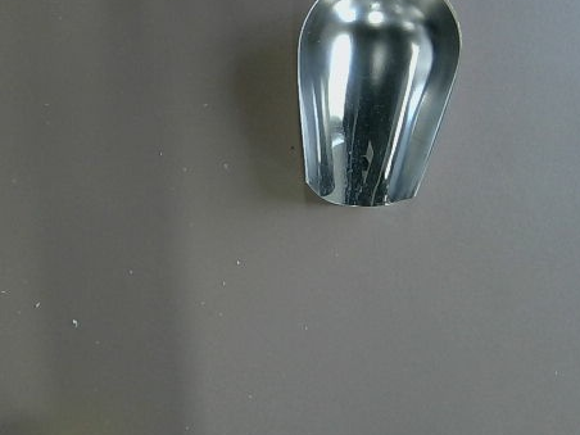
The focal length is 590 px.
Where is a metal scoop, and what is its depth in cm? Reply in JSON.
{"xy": [376, 91], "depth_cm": 36.7}
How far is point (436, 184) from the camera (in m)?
0.39
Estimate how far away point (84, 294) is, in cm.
38.8
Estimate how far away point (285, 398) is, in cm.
38.4
